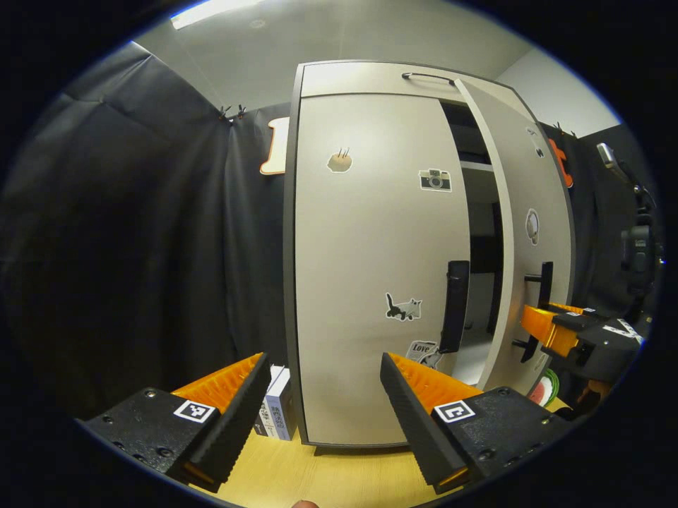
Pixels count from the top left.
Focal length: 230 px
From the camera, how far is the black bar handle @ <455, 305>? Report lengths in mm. 260
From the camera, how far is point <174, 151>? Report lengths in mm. 451
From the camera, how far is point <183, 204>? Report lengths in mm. 547
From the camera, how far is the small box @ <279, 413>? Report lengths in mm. 427
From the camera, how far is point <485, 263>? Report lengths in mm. 544
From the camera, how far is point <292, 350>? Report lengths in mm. 316
